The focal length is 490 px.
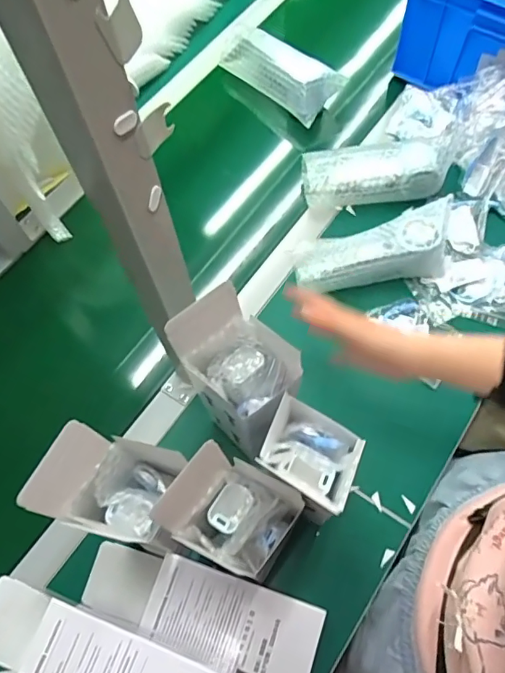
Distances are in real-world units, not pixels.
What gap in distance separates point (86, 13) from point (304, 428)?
344mm

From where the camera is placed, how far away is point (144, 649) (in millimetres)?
379

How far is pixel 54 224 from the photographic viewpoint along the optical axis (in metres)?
0.706

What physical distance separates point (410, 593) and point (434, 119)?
0.682 m

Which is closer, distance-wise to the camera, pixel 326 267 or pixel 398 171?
pixel 326 267

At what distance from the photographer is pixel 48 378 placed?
0.996m

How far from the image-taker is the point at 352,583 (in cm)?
53.6

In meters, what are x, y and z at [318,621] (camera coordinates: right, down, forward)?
(0.061, 0.267, 0.446)

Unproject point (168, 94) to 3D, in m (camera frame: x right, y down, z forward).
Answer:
(-0.159, -0.457, 0.966)

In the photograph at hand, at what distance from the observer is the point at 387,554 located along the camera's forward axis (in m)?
0.532

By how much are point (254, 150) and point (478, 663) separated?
1004 mm

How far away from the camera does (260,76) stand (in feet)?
2.714

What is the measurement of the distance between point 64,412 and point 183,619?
0.704 meters

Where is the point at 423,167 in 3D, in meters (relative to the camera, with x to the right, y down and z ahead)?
(0.237, -0.232, 0.692)

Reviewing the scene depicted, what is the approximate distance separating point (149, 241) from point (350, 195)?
0.420 m

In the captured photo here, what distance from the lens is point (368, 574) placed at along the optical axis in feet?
1.761

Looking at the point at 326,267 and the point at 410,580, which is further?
the point at 326,267

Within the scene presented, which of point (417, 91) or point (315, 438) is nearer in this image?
point (315, 438)

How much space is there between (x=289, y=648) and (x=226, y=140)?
940mm

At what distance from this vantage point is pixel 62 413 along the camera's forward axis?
3.468 ft

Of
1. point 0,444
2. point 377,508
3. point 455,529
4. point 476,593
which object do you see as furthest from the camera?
point 0,444

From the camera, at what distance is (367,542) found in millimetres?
547

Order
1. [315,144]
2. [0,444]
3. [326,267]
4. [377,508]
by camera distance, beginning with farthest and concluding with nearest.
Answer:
[0,444] > [315,144] > [326,267] > [377,508]
